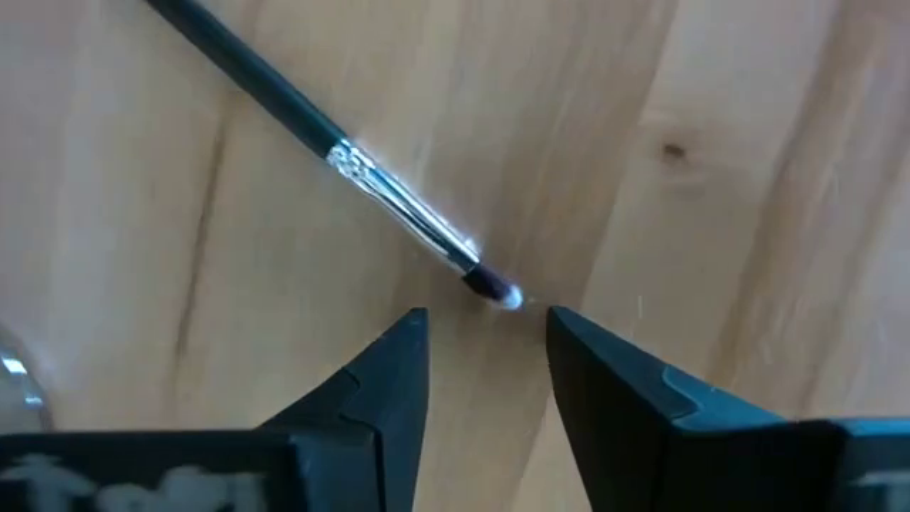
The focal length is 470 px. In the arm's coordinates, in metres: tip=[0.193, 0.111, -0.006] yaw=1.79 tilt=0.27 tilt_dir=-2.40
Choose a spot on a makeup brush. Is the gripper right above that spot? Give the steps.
Makeup brush: at (356, 162)
Going straight down, the gripper lands at: (498, 319)
Offset right in the image ≈ -0.036 m
Offset up in the image ≈ 0.040 m
Image right, in the arm's axes = (cos(yaw), sin(yaw)) = (cos(1.79), sin(1.79)) = (-0.217, 0.976)
Image up, in the arm's axes = (-sin(yaw), cos(yaw)) = (-0.976, -0.217)
Move = offset right × image right + offset up × image up = -0.036 × (-0.217, 0.976) + 0.040 × (-0.976, -0.217) = (-0.031, -0.044) m
New position = tip + move = (0.193, 0.111) + (-0.031, -0.044) = (0.162, 0.067) m
Distance to move = √((-0.031)² + (-0.044)²) = 0.054 m
Lined up (within 0.02 m)? 0.054 ≥ 0.02, so no
